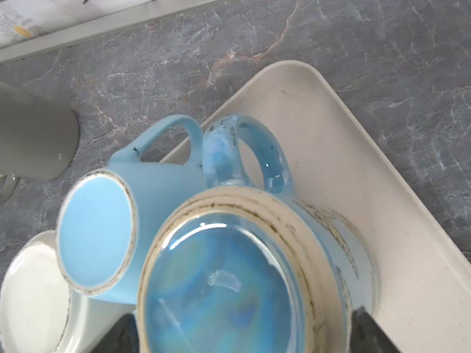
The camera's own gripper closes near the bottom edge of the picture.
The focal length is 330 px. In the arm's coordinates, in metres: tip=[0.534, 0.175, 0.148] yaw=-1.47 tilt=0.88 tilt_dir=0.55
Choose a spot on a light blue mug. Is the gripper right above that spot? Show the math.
Light blue mug: at (96, 238)
Going straight down, the gripper lands at: (260, 328)
Offset right in the image ≈ -0.094 m
Offset up in the image ≈ 0.028 m
Image right, in the arm's axes = (cos(yaw), sin(yaw)) = (cos(-1.47), sin(-1.47)) = (0.101, -0.995)
Image up, in the arm's axes = (-sin(yaw), cos(yaw)) = (0.995, 0.101)
Move = offset right · image right + offset up · image up = -0.094 · (0.101, -0.995) + 0.028 · (0.995, 0.101) = (0.018, 0.096) m
New position = tip + move = (0.534, 0.175) + (0.018, 0.096) = (0.552, 0.271) m
Length of the move = √(0.018² + 0.096²) = 0.098 m
Lined up (within 0.02 m)? 0.098 ≥ 0.02, so no
